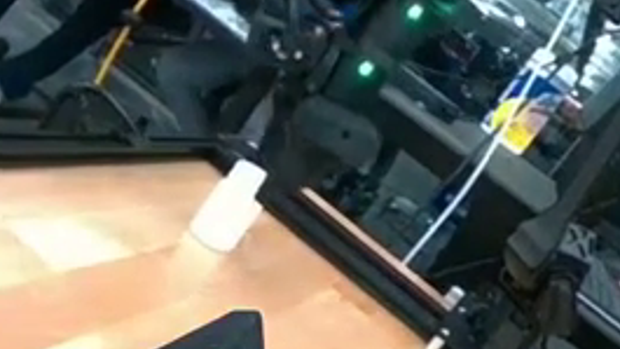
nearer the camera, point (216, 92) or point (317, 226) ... point (317, 226)
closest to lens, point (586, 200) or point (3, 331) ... point (3, 331)
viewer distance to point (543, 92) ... 1.53 m
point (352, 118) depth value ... 0.59 m
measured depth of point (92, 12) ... 2.62 m
